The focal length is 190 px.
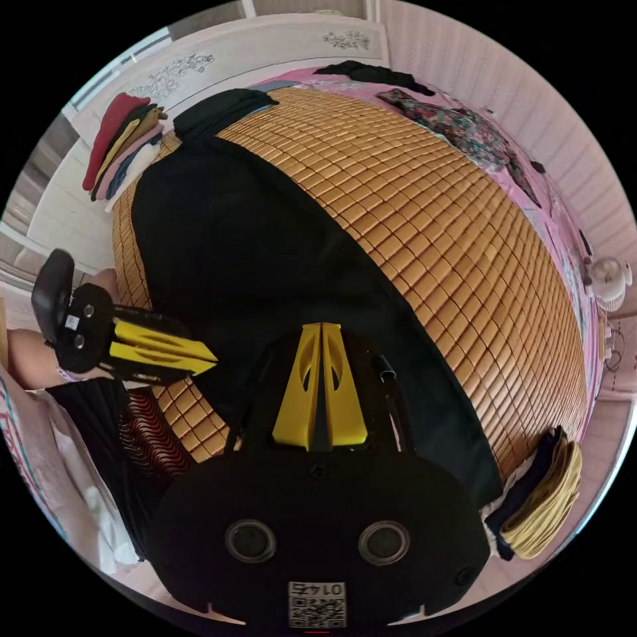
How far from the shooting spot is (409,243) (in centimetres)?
23.4

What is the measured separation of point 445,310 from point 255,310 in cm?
24.4

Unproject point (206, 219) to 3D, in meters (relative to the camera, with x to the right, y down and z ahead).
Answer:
(-0.171, -0.156, 0.222)

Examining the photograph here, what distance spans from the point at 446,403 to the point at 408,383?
6.4 centimetres

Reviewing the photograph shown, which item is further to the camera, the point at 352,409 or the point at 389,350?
the point at 389,350

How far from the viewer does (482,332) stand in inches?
8.17

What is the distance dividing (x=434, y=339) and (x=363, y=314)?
102 millimetres

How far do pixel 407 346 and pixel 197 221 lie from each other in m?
0.341

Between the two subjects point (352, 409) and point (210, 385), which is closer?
point (352, 409)

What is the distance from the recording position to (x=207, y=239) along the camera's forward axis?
0.219m

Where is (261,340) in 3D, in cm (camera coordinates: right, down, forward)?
(-6.7, 1.8, 20.4)

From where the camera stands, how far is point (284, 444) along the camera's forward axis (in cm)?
5.6

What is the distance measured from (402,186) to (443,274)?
16.9cm

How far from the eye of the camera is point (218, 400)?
0.198 metres

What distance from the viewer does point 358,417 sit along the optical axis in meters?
0.064

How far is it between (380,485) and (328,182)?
35.0 centimetres

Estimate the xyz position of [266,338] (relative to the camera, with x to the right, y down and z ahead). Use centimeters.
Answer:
(-6.1, 1.6, 20.4)

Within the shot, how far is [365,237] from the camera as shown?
0.783 feet

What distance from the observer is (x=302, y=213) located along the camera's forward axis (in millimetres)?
224

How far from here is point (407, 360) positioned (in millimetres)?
201
